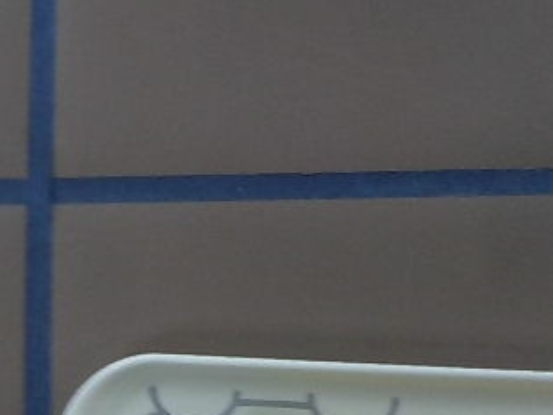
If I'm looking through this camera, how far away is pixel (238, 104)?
about 31.0 cm
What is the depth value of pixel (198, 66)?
about 31.3 cm
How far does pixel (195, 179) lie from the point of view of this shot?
about 30.7 cm
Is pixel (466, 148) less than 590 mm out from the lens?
yes
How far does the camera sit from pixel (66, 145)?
about 31.1 cm
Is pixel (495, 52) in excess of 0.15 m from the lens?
yes
